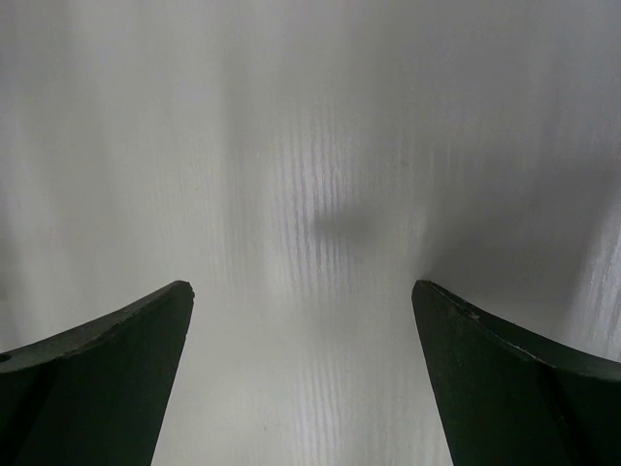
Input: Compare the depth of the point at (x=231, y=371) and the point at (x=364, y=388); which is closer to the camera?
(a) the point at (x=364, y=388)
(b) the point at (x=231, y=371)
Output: a
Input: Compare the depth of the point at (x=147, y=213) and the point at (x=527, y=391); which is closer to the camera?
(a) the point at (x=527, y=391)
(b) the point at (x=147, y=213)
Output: a
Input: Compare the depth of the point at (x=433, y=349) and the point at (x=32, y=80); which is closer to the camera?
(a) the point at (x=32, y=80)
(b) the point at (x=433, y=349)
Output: b
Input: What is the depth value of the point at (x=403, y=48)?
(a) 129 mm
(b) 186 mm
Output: a
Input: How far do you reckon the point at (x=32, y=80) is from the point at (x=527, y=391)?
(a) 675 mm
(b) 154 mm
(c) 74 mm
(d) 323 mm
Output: d
